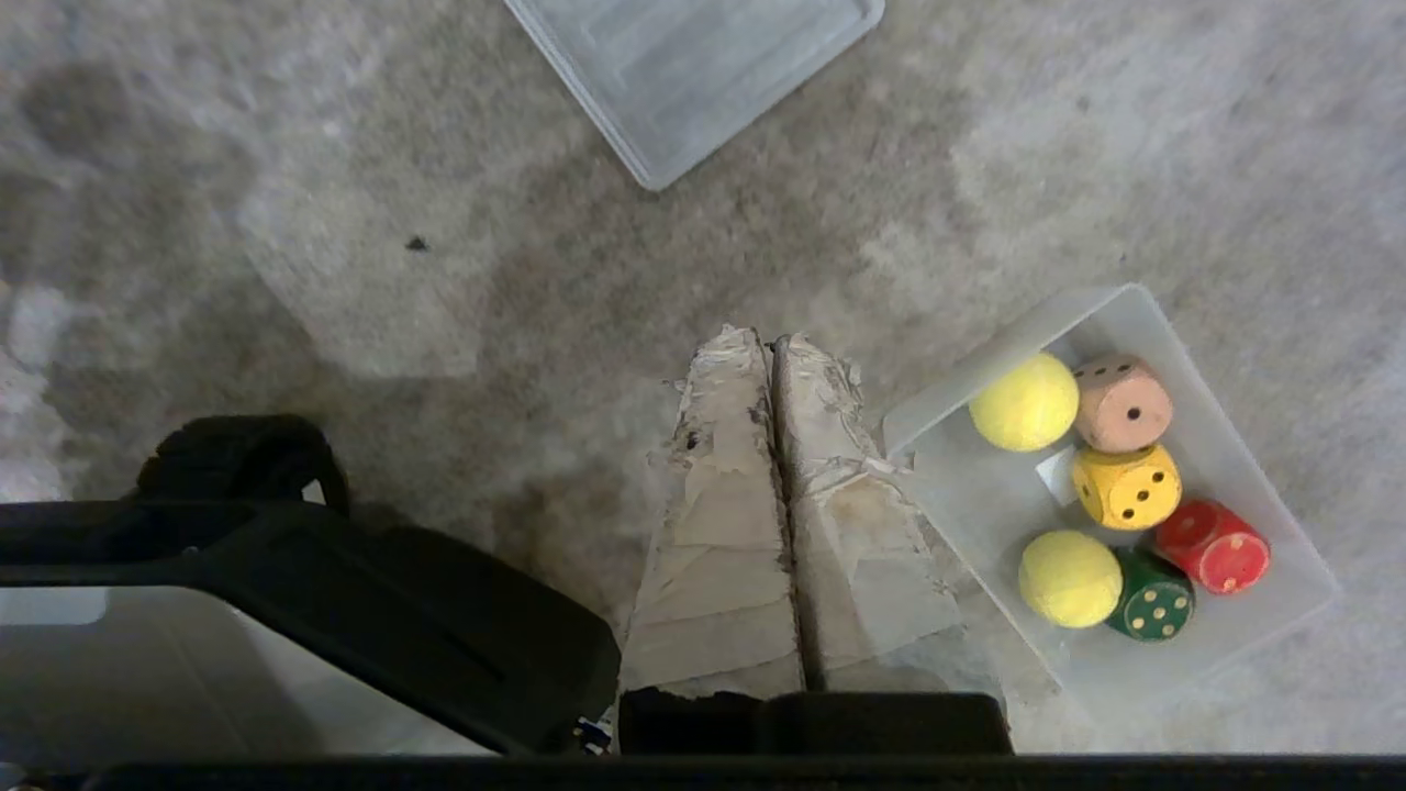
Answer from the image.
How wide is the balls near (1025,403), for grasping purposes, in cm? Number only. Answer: 6.2
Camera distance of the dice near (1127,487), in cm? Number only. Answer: 44.2
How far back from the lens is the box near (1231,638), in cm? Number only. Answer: 46.0
